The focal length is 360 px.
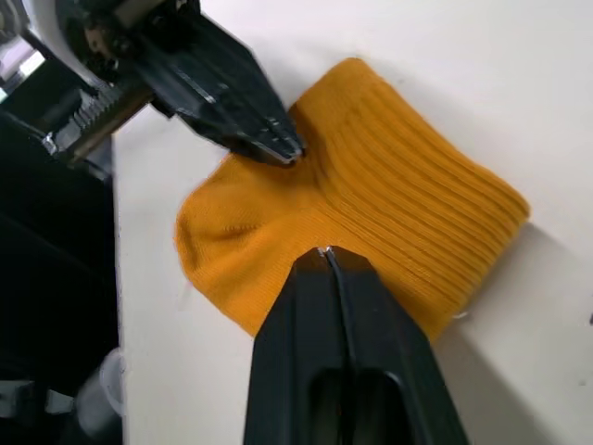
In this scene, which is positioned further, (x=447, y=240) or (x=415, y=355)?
(x=447, y=240)

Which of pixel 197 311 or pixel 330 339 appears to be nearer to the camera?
pixel 330 339

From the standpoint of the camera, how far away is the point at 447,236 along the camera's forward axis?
0.099m

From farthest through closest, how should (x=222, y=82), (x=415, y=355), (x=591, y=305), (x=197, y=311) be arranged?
(x=197, y=311), (x=222, y=82), (x=591, y=305), (x=415, y=355)

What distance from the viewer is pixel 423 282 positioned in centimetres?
9.7

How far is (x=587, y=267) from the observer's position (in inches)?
3.90

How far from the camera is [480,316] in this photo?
105mm

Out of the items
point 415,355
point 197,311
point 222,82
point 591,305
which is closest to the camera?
point 415,355

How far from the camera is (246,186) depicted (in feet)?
0.448

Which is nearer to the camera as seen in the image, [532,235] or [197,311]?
[532,235]

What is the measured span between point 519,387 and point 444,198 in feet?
0.176

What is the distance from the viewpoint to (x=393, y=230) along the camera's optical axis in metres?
0.106

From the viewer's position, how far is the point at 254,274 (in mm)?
122

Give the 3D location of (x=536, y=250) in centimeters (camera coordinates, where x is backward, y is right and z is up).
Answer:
(-10.6, 7.1, -0.9)

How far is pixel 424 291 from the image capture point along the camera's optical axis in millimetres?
96

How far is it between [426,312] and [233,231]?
2.78 inches

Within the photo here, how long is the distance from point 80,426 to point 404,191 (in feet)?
1.048

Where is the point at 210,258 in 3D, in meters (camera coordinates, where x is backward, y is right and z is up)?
(-0.131, -0.031, -0.013)

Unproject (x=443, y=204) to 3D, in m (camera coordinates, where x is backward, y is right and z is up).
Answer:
(-0.102, 0.041, 0.005)

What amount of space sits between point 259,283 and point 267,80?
0.068 m

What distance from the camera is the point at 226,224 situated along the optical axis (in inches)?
5.17

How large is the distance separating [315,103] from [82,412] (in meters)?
0.309

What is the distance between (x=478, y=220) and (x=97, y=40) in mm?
139
